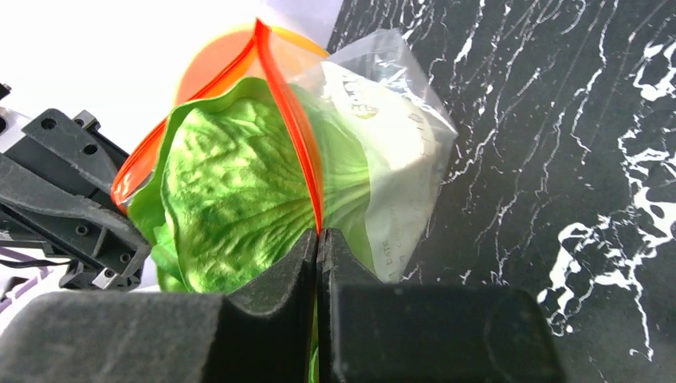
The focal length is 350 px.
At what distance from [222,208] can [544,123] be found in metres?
0.27

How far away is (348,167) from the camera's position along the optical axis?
15.1cm

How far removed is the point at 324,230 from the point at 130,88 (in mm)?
644

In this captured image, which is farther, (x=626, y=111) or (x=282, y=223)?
(x=626, y=111)

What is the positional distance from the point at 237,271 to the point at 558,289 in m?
0.23

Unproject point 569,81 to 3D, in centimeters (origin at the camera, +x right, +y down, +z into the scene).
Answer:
(18.6, -9.1, 27.5)

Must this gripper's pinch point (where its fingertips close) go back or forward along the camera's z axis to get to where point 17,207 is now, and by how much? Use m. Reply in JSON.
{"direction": "forward", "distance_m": 0.051}

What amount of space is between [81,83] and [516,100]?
674 millimetres

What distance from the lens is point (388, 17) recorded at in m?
0.53

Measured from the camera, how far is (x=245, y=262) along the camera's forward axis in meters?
0.14

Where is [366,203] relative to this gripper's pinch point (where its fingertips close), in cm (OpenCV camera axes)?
(2.1, -1.4, 0.6)

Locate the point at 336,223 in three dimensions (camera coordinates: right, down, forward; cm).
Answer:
(-0.1, 1.2, 14.6)

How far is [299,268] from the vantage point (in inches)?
3.76

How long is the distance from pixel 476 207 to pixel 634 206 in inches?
4.68

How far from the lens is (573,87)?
0.27m

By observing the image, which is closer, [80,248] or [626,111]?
[80,248]

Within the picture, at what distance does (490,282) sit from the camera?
294mm

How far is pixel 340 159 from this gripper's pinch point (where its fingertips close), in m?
0.03

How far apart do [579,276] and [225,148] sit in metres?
0.25

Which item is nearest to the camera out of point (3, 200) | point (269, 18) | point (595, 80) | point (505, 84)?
point (3, 200)

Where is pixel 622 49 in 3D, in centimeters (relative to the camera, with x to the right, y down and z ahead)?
(20.6, -10.6, 24.9)

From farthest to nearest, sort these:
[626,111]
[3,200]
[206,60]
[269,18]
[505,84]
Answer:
[269,18] > [206,60] > [505,84] > [626,111] > [3,200]

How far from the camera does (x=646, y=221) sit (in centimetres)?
21.6

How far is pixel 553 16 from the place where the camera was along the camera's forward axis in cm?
29.9

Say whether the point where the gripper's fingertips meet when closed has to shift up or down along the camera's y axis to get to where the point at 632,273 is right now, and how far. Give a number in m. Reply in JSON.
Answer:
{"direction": "down", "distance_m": 0.032}

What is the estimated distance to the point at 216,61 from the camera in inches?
15.92
